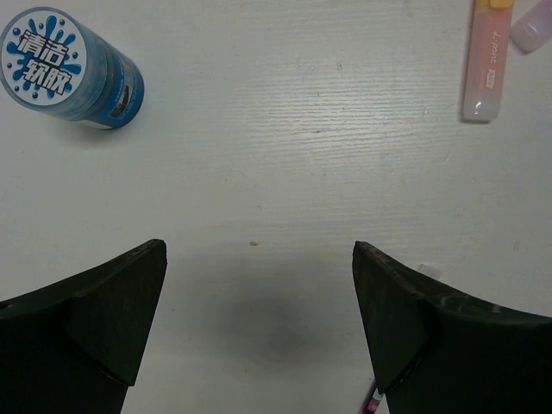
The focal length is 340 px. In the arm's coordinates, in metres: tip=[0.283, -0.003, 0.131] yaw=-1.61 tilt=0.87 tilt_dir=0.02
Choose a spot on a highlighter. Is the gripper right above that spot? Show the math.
Highlighter: at (493, 19)
Going straight down, the gripper lands at: (275, 228)
Error right in the image ~ 0.153 m
Error up in the image ~ 0.146 m
Image right, in the arm's axes = (cos(yaw), sin(yaw)) = (cos(-1.61), sin(-1.61)) = (-0.039, -0.999)
Image up, in the arm's axes = (-sin(yaw), cos(yaw)) = (0.999, -0.039)
Move = error right * image right + error up * image up = 0.153 * (-0.039, -0.999) + 0.146 * (0.999, -0.039) = (0.140, -0.159) m
Goal = tip + move = (0.283, -0.003) + (0.140, -0.159) = (0.423, -0.162) m
Length of the move = sqrt(0.140**2 + (-0.159)**2) = 0.212 m
Lined up (within 0.02 m)? 0.212 >= 0.02, so no
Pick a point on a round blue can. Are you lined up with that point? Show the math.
Round blue can: at (60, 69)
Going straight down, the gripper lands at: (275, 228)
Error right in the image ~ -0.128 m
Error up in the image ~ 0.103 m
Image right, in the arm's axes = (cos(yaw), sin(yaw)) = (cos(-1.61), sin(-1.61)) = (-0.039, -0.999)
Image up, in the arm's axes = (-sin(yaw), cos(yaw)) = (0.999, -0.039)
Move = error right * image right + error up * image up = -0.128 * (-0.039, -0.999) + 0.103 * (0.999, -0.039) = (0.108, 0.124) m
Goal = tip + move = (0.283, -0.003) + (0.108, 0.124) = (0.391, 0.121) m
Length of the move = sqrt(0.108**2 + 0.124**2) = 0.164 m
Lined up (within 0.02 m)? 0.164 >= 0.02, so no
